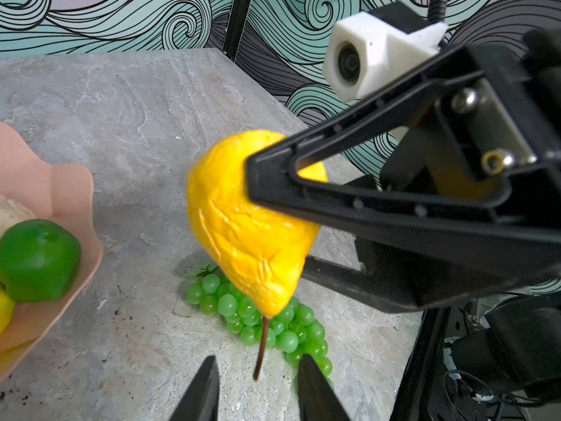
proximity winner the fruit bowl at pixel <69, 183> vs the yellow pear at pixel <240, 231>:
The yellow pear
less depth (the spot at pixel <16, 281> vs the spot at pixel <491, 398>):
The spot at pixel <16, 281>
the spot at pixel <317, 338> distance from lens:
0.27 metres
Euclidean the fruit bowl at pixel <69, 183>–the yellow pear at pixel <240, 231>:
0.25 metres
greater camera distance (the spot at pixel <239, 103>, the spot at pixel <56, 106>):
The spot at pixel <239, 103>
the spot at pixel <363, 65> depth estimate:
0.15 metres
